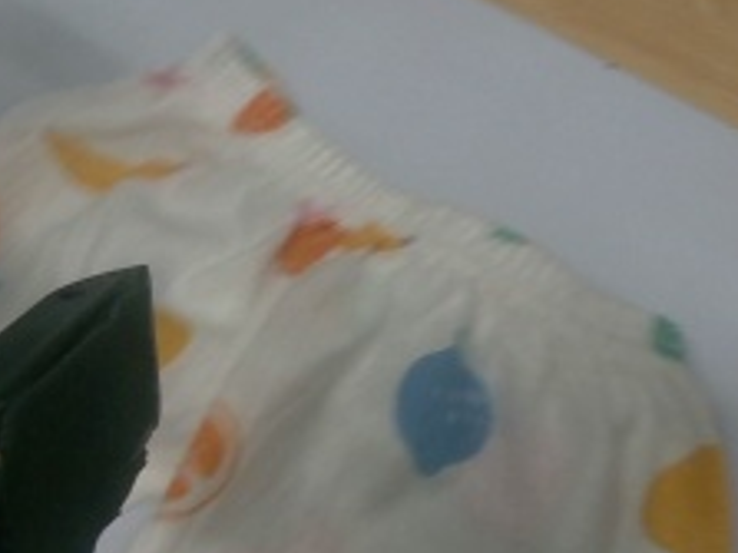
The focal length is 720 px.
Input: Distance from camera: which is greater, the spot at pixel (418, 137) or the spot at pixel (600, 336)?
Output: spot at pixel (418, 137)
Input: Not the pixel distance, the real one: how far is the spot at pixel (537, 124) from the spot at pixel (418, 137) (cm)?
Output: 4.0
Input: What depth would a depth sensor at the camera report for the spot at pixel (597, 233) (cm)?
Output: 21.0
Input: What depth would a depth sensor at the camera report for the spot at pixel (253, 471) (cm)?
Output: 17.6
Input: Tell me if the spot at pixel (537, 124) is nearer to the camera than 50cm.
Output: Yes
Input: If I'm looking through this camera, how far away is the spot at pixel (494, 511) (cm)?
Output: 17.0
Input: Quick one: depth of the spot at pixel (481, 28) (cm)?
Output: 25.9
